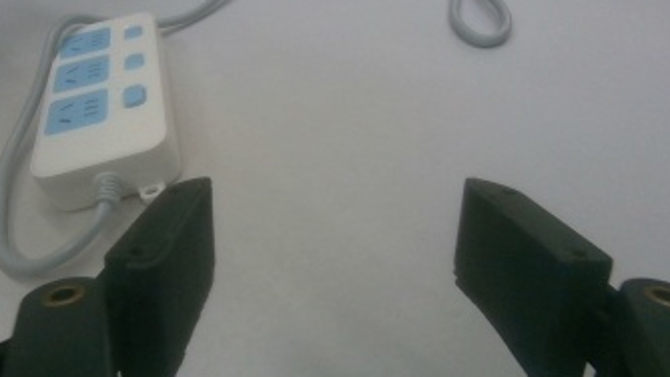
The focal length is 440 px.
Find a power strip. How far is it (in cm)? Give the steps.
Pixel: (105, 133)
Opposite edges: (39, 124), (170, 102)
Size in the image = √((170 − 39)² + (124 − 102)²) = 133 px
True size ≈ 7.4 cm
Distance from the camera = focal length × true size / size in the image = 440 × 7.4 / 133 = 24.5 cm
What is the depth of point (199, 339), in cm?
18.1
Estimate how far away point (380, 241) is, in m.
0.204
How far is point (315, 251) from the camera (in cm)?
20.4
